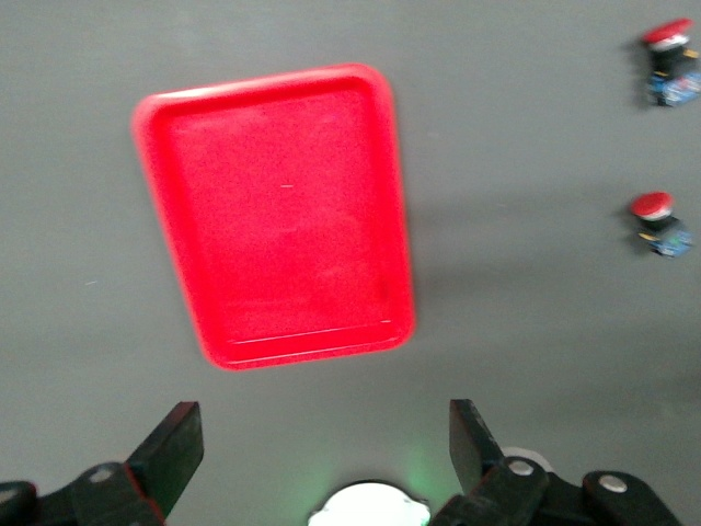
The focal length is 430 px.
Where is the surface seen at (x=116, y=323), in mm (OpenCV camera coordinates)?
(-305, 72, 542)

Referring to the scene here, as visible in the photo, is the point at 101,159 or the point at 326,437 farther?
the point at 326,437

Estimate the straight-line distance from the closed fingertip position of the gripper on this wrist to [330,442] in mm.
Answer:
496

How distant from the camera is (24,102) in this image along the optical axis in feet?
1.467

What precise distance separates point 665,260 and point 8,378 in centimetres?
87.6

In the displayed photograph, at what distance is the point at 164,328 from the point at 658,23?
26.04 inches

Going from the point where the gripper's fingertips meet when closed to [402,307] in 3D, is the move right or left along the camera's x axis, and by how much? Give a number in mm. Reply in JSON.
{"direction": "right", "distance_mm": 70}

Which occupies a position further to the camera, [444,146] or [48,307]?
[48,307]

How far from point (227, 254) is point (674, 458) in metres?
0.732

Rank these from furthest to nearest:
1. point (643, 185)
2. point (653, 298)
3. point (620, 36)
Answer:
point (653, 298)
point (643, 185)
point (620, 36)

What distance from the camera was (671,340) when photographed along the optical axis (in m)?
0.576

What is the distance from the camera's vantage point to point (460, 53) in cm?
44.3

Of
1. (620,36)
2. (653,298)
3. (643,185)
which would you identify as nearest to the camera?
(620,36)

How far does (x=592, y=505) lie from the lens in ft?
0.306

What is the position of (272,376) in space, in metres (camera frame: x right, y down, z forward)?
(-0.111, 0.148, 0.577)

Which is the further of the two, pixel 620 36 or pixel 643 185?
pixel 643 185

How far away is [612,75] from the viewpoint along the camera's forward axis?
45.5 cm

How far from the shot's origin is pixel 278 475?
0.640 meters

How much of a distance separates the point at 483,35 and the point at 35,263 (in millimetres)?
576

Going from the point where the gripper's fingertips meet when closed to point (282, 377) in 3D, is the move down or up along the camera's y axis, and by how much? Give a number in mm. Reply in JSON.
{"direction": "down", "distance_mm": 87}

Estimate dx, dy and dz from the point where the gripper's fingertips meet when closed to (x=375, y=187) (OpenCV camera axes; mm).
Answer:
(35, -154, 324)

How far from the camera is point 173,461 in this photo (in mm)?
128

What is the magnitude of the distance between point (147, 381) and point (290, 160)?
0.361m

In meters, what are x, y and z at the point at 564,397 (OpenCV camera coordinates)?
(0.302, 0.186, 0.604)

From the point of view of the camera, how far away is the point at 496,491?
9.6 centimetres

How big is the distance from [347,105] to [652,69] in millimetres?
331

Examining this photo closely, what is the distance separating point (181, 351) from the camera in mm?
559
